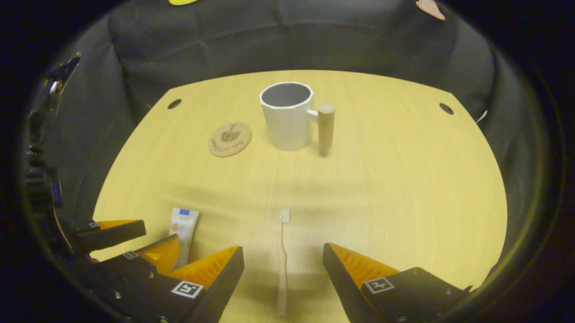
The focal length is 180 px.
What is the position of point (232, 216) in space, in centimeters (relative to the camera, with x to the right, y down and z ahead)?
(-8.5, 9.7, 24.9)

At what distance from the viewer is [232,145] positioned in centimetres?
33.4

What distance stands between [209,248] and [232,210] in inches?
3.16

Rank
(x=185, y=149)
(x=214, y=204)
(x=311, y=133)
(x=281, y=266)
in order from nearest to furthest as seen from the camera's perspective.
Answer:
(x=281, y=266) → (x=214, y=204) → (x=311, y=133) → (x=185, y=149)

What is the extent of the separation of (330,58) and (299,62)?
0.357 feet

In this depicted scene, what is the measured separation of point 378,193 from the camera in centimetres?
24.2

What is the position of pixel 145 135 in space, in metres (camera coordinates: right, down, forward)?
(-0.447, -0.099, 0.412)

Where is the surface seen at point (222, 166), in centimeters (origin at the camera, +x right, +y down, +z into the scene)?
(-12.0, 1.0, 31.0)

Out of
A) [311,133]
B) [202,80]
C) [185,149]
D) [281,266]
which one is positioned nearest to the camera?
[281,266]

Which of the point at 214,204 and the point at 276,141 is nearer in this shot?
the point at 214,204

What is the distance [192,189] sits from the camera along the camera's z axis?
28.7 centimetres

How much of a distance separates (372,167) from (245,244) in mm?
245

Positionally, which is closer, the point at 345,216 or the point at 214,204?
the point at 345,216

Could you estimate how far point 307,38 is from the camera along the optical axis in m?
0.423

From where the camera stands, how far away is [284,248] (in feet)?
0.696

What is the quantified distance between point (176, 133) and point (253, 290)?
435 mm

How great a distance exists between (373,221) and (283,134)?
208 mm

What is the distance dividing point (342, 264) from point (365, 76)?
56.9cm

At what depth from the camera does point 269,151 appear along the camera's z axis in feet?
1.047

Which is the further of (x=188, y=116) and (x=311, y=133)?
(x=188, y=116)

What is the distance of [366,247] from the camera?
195 millimetres

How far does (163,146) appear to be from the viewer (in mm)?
367

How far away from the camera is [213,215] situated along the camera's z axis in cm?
25.3
